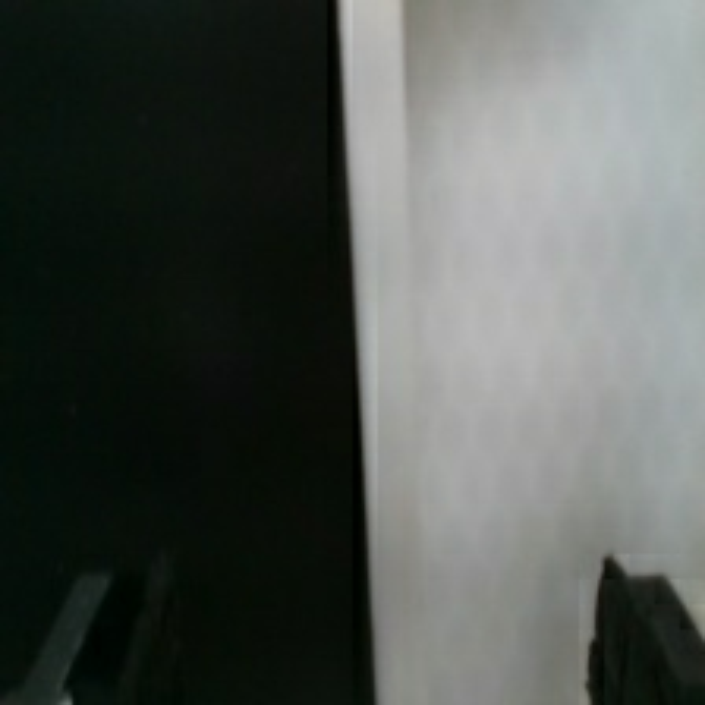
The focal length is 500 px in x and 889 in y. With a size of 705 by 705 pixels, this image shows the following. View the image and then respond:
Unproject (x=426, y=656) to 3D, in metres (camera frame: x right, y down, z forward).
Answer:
(0.013, 0.034, 0.096)

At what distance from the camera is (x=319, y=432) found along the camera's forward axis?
90mm

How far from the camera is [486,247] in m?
0.09

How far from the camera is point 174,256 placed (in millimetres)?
85

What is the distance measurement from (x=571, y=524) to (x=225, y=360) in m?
0.07

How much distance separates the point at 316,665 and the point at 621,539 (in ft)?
0.20

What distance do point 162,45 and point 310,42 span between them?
0.078 ft

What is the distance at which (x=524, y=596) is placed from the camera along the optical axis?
0.10 metres

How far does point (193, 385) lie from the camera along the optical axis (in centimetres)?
8.9

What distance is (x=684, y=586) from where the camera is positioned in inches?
3.77

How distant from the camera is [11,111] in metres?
0.08

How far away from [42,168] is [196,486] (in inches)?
1.56

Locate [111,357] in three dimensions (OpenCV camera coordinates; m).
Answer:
(-0.043, 0.001, 0.088)

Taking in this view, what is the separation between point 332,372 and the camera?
0.291 ft

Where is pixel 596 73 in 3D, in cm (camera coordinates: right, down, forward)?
(4.0, -2.5, 8.3)

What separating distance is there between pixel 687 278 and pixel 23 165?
0.12m

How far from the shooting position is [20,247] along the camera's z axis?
0.09 metres
